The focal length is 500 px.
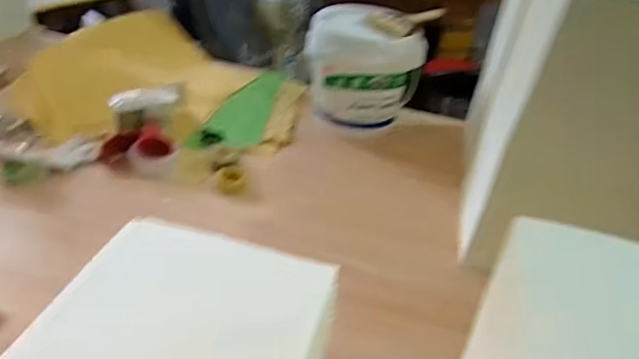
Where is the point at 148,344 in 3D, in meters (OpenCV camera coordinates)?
(-0.174, 0.168, 0.514)

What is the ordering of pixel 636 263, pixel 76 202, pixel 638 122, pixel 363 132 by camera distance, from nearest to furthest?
pixel 636 263 → pixel 638 122 → pixel 76 202 → pixel 363 132

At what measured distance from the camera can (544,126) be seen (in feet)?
3.199

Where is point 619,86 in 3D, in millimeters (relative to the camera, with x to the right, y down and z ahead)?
(517, -160, 855)

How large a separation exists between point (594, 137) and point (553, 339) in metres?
0.533

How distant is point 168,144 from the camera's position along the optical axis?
3.431ft

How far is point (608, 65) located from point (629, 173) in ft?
0.649

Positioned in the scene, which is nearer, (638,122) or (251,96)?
(638,122)

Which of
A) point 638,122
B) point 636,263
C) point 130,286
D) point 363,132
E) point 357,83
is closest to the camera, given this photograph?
point 636,263

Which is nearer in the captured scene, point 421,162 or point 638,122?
point 638,122

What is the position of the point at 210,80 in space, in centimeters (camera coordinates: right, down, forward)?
(-27.2, -24.8, 125.7)

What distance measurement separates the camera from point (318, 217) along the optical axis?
1.139 meters

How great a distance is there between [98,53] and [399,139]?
73.4 centimetres

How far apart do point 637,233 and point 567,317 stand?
0.524 meters

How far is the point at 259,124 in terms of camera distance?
123.8 cm

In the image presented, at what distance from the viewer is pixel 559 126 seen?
0.959 metres

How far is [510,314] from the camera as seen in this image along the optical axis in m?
0.513

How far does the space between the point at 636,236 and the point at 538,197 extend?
0.190m

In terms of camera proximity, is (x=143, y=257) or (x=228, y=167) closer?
(x=143, y=257)

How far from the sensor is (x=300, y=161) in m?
1.155

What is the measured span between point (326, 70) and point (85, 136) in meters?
0.562

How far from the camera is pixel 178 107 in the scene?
1154 millimetres

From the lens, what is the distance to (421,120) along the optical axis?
1.251m
